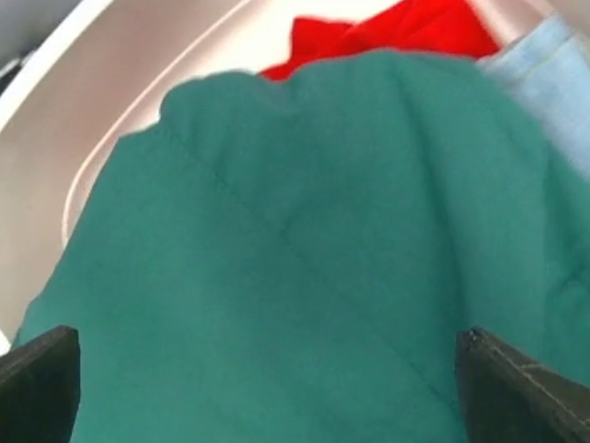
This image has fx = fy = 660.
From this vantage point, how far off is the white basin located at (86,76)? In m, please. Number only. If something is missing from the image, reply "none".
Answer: 0.280
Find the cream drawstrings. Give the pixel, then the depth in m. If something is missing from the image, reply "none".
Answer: none
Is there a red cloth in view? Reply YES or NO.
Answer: YES
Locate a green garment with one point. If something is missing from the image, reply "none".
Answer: (310,285)
